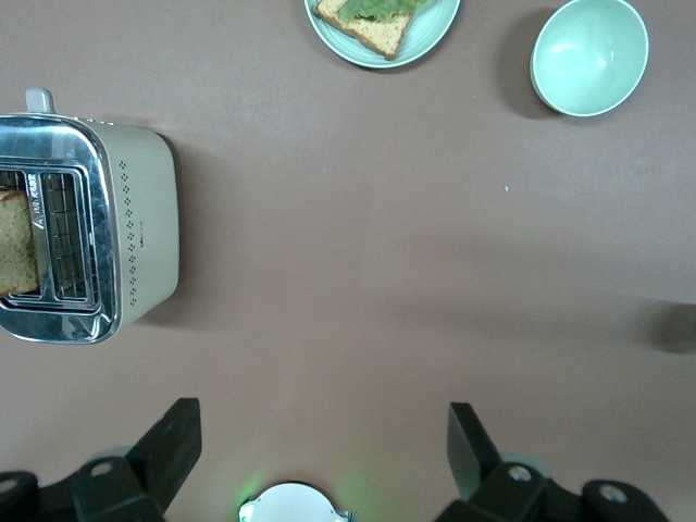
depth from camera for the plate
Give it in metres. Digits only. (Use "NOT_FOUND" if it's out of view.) 0.535
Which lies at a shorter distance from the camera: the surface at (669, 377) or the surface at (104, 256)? surface at (104, 256)
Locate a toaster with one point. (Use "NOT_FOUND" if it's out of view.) (77, 228)
